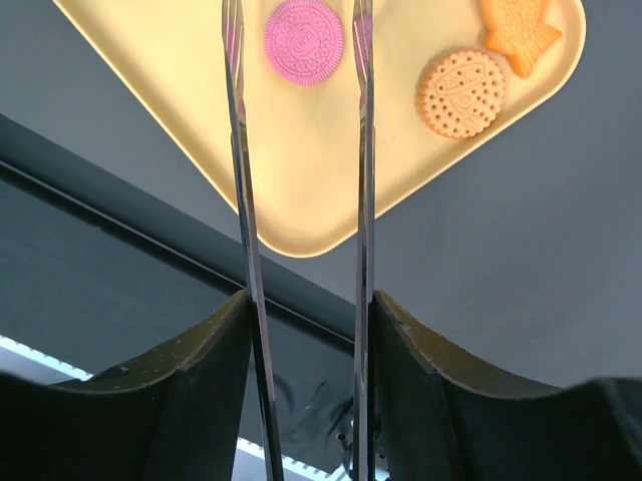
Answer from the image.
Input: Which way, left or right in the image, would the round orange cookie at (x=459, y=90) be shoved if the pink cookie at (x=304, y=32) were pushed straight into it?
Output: Right
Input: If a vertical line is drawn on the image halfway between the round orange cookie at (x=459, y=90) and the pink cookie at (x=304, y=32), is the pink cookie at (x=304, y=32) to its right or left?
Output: Left
